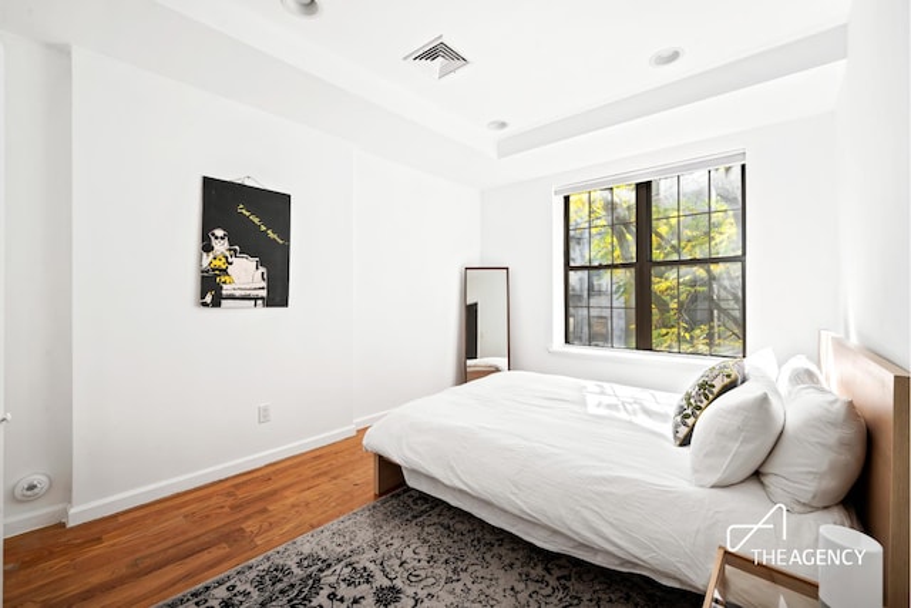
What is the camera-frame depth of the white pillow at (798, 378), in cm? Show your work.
Opposite edges: (776, 382), (820, 372)
Actual size across the line of sight ≈ 20.0 cm
Size in pixels = √((820 - 776)² + (382 - 372)²) = 45 px
Focal length ≈ 420 px
Distance from the camera = focal length · actual size / size in pixels = 420 · 20.0 / 45 = 186.7 cm
